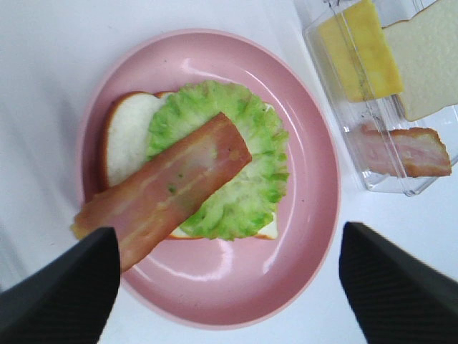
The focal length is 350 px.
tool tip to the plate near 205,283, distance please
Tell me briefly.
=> Straight-line range from the fingertips to the plate: 15 cm.
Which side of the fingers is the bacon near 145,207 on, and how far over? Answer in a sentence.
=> With respect to the gripper tips, the lateral displacement of the bacon near 145,207 is 5 cm left.
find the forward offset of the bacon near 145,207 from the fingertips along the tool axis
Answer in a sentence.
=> The approach depth from the fingertips to the bacon near 145,207 is about 8 cm.
